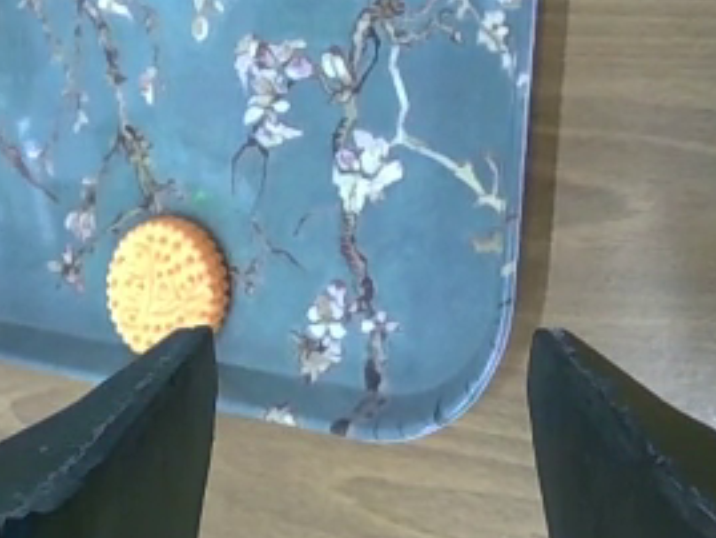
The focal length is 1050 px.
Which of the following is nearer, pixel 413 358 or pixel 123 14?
pixel 413 358

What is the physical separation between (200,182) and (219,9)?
58 millimetres

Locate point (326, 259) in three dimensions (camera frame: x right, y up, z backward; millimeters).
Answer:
(-10, 3, -329)

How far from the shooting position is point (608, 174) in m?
0.29

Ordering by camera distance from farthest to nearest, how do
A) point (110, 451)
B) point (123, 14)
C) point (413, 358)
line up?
point (123, 14) > point (413, 358) > point (110, 451)

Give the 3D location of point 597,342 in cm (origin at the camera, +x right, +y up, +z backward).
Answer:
(6.6, -2.0, -29.0)

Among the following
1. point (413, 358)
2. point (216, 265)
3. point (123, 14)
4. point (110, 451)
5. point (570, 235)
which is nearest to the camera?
point (110, 451)

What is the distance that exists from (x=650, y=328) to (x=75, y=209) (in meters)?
0.21

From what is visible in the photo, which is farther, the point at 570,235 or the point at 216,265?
the point at 216,265

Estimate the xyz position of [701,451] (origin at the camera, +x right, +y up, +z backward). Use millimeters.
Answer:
(31, -16, -94)

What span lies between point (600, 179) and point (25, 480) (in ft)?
0.74

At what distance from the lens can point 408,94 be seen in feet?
1.02

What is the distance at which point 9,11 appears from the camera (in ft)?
1.30

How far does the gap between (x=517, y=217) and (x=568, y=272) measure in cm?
2.3

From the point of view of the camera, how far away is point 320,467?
1.115 ft

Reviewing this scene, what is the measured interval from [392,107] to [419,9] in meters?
0.03

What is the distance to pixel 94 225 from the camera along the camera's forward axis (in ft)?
1.24

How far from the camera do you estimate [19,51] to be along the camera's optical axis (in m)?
0.40

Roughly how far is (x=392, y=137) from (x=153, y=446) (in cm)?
21.7

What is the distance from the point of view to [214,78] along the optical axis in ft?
1.14

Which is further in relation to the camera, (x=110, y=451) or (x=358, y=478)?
(x=358, y=478)

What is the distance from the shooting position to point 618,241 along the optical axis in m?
0.29

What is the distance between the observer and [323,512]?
34.0cm
